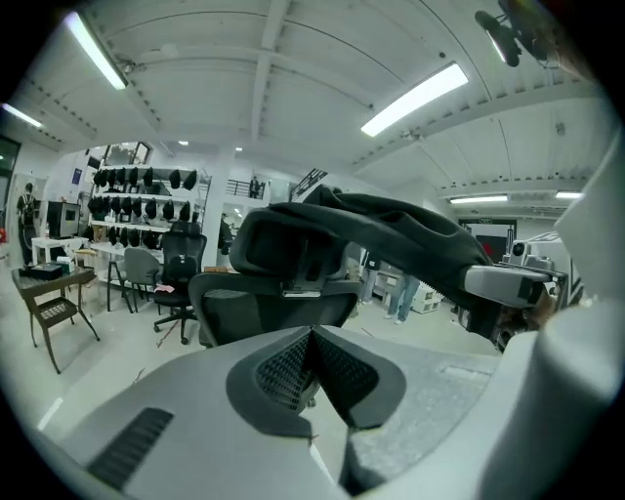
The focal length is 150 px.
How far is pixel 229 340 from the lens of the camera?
1.203 ft

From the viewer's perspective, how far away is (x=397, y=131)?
5.240ft

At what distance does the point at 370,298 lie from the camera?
10.205 feet

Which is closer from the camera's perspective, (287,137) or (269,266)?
(269,266)

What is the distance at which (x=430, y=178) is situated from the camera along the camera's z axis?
8.210ft

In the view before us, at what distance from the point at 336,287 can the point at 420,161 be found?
3087 mm

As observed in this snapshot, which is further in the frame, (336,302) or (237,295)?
(336,302)

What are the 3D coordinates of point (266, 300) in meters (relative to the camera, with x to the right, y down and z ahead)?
(-0.117, 0.127, 0.356)

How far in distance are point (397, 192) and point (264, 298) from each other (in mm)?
3867

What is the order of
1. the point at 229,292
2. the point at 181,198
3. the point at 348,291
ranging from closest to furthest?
the point at 229,292 → the point at 348,291 → the point at 181,198

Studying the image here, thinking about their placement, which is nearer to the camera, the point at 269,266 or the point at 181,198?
the point at 269,266

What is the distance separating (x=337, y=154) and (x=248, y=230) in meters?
2.980

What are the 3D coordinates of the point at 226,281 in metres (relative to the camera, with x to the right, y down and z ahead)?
(-0.189, 0.068, 0.294)

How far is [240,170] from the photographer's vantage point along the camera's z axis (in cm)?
645.4

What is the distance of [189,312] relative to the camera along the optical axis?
1.274m

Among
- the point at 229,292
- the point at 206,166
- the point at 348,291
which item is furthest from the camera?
the point at 206,166

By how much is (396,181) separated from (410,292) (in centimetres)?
253.5

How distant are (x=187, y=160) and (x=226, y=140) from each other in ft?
14.868

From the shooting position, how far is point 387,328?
1.988m

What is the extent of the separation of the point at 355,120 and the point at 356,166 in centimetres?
113.4

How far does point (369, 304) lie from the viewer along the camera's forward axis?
9.796 ft

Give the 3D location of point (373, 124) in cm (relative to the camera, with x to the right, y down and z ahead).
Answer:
(66.3, -136.5, 123.5)

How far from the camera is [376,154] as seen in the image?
7.217ft
